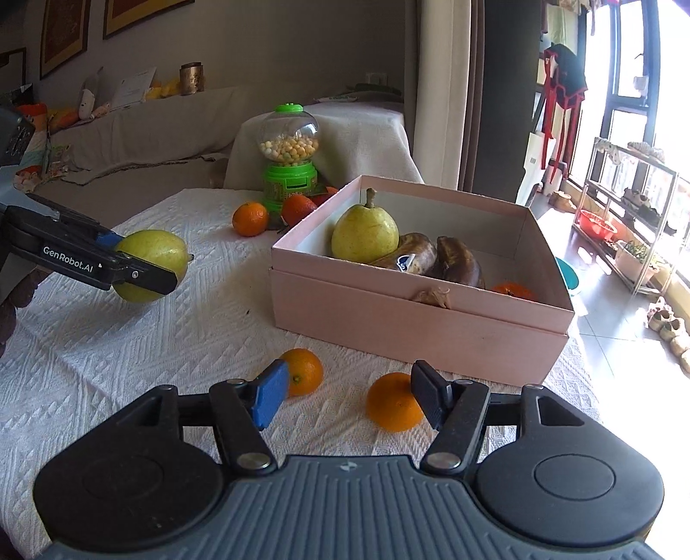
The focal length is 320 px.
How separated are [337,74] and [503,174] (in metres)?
0.744

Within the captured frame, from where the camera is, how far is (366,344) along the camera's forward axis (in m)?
0.215

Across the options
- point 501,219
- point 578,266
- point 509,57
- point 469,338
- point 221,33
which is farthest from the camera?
point 578,266

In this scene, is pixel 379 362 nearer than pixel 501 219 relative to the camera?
Yes

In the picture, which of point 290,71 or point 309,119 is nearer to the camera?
point 309,119

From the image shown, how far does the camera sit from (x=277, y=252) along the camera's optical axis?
0.659ft

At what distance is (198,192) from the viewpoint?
505mm

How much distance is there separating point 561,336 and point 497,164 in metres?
0.892

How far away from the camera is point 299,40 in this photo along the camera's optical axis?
100.1cm

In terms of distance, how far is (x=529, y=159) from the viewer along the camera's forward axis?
1163 mm

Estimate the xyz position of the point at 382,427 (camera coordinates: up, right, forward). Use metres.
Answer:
(-0.076, 0.019, 0.166)

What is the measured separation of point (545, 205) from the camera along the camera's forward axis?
239.7 centimetres

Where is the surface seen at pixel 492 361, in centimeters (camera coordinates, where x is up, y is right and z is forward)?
(-4.5, 9.3, 18.8)

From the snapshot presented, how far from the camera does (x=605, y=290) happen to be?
131.6 centimetres

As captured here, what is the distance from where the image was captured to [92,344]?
20.3 cm

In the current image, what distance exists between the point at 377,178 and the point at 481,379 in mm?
242

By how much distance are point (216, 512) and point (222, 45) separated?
1.591m

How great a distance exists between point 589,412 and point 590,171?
8.474 feet

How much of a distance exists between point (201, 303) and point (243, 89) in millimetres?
1040

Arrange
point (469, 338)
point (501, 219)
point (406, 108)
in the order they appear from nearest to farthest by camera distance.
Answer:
1. point (469, 338)
2. point (501, 219)
3. point (406, 108)

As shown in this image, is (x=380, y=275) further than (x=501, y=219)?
No

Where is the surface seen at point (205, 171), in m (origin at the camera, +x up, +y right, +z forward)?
(0.357, -0.427, 0.849)

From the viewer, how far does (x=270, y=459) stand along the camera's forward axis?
0.185 ft
